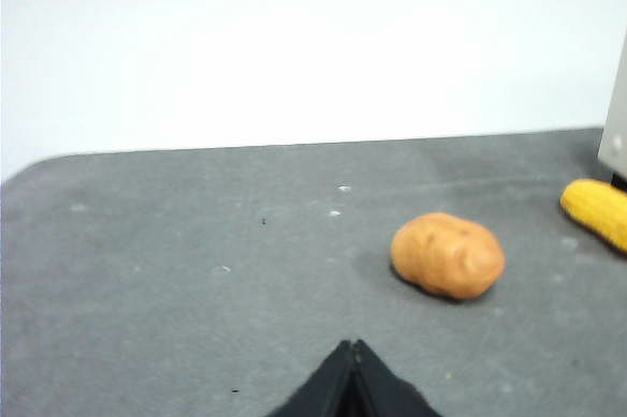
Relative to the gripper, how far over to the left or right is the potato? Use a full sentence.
The left-right offset of the potato with respect to the end effector is 6.7 centimetres right.

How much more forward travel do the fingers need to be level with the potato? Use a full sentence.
Only counting the approach direction, the potato is forward of the fingertip plane by 22.1 centimetres.

